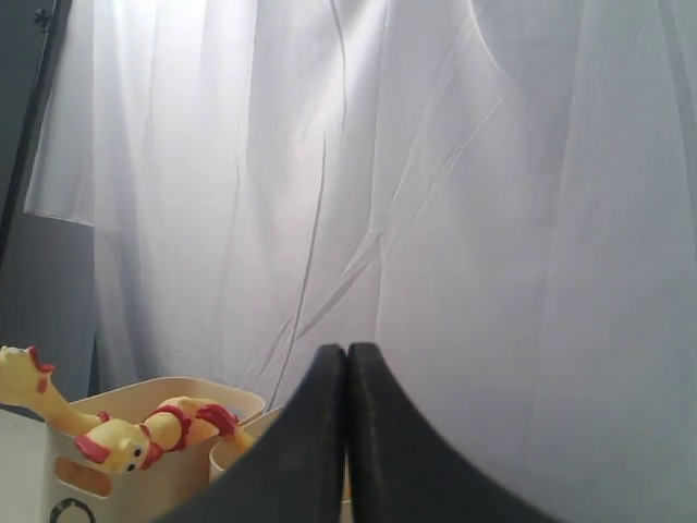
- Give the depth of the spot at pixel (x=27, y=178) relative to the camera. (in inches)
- Roughly 50 inches
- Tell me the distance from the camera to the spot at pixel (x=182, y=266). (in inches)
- Roughly 41 inches
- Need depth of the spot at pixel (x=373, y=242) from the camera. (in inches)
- Roughly 34 inches
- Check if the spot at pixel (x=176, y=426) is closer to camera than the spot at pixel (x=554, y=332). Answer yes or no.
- Yes
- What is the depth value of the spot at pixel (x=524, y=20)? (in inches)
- Roughly 31 inches
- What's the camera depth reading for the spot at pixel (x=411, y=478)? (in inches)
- Roughly 3 inches
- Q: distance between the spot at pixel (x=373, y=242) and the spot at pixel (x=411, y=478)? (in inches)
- Roughly 31 inches
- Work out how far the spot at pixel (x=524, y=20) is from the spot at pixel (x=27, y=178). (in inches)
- Roughly 44 inches
